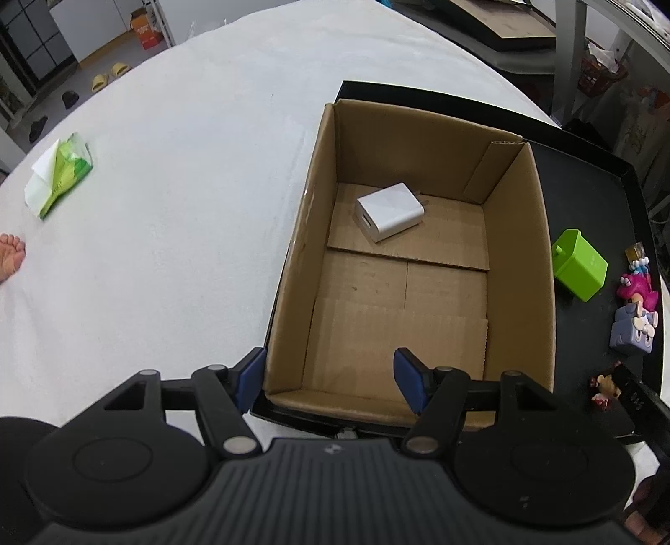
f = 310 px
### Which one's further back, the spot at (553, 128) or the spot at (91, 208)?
spot at (91, 208)

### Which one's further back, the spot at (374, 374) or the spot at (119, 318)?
spot at (119, 318)

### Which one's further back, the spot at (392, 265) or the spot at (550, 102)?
spot at (550, 102)

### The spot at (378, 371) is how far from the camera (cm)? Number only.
22.0

